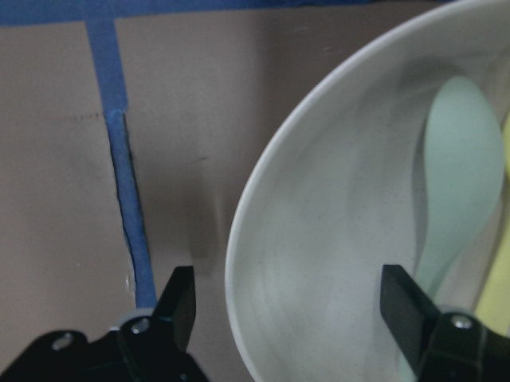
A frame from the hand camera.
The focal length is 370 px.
Give me the in-plane correction for aiming the gripper at the spoon located at (492, 308). (in centimetres)

right by 9.3, down by 1.7

Project the fingertip-to-spoon located at (492, 308) vector onto the approach axis: how long is it in centimetres? Leave out the unit.

0.7

